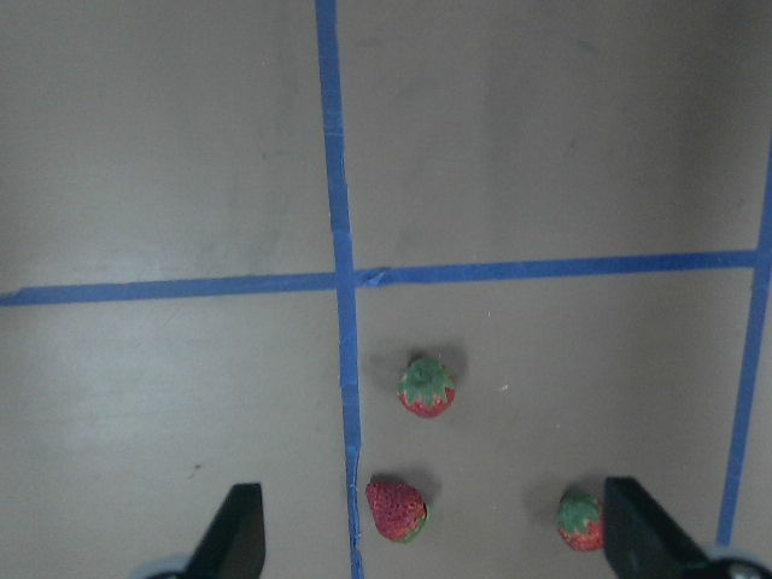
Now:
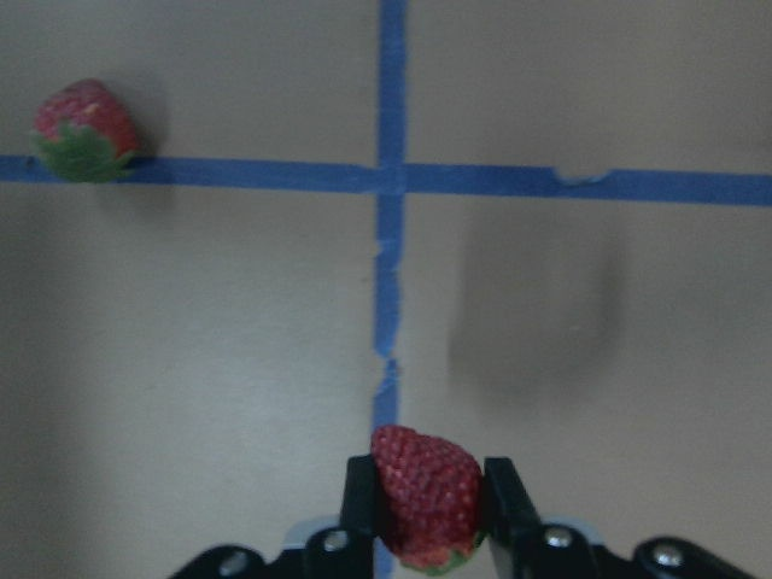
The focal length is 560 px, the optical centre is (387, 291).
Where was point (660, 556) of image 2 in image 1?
on the gripper
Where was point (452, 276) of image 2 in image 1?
out of view
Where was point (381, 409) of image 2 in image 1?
out of view
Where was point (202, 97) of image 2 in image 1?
out of view
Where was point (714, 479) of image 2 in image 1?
[131, 449]
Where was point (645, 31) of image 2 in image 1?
[18, 208]
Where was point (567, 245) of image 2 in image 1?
[10, 332]
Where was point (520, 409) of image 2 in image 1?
[12, 427]
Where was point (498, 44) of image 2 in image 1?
out of view
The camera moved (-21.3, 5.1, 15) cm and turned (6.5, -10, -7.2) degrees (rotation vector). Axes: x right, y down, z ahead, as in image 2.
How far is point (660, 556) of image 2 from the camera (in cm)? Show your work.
In image 1: it moves with the camera, so can't triangulate
Estimated depth ≈ 10.3 cm
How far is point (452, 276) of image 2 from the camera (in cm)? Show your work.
In image 1: out of view, so can't triangulate
Estimated depth ≈ 18.9 cm
